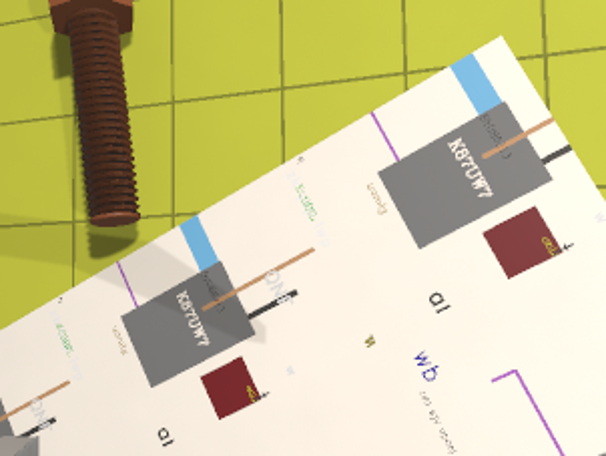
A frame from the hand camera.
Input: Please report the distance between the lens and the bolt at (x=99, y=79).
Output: about 22.7cm
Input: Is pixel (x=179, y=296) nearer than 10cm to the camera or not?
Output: no
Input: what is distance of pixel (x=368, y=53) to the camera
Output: about 22.9cm
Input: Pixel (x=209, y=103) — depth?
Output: about 24.2cm
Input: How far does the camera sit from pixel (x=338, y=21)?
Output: about 23.4cm
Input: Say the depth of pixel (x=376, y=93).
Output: about 22.7cm
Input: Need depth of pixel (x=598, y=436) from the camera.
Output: about 19.5cm
